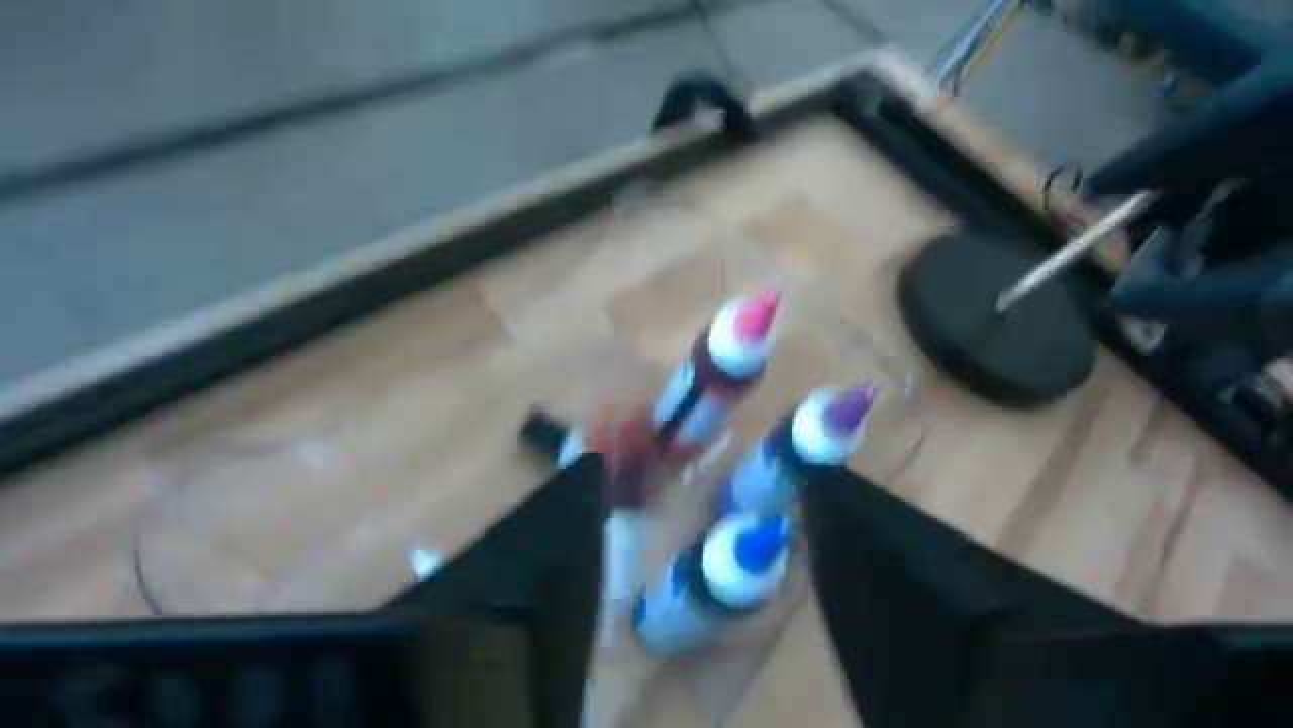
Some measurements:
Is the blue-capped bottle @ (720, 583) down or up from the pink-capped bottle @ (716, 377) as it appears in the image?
down
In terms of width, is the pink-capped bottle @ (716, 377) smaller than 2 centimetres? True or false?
False.
